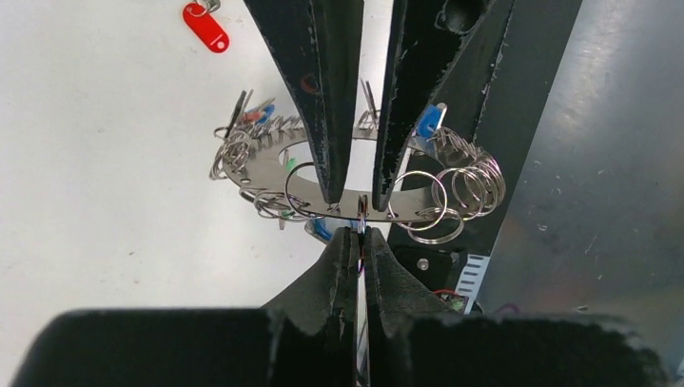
What is the distance between the camera and the spot at <444, 302>, in cm? -> around 8.0 centimeters
How far is the spot at <609, 121> located from the spot at <223, 246>, in cm? -> around 44.2 centimeters
How far is the spot at <223, 246> from me, looking through this camera, in cm? -> around 46.4 centimeters
Checking: how far is the spot at <444, 302> from the spot at <109, 183>, in cm? -> around 44.0 centimeters
How far does the spot at <8, 105> lie from the point of view of this shot, in cm? -> around 40.5 centimeters
How far is it from the spot at <8, 105> over to the spot at <622, 157>, in cm? -> around 63.2 centimeters
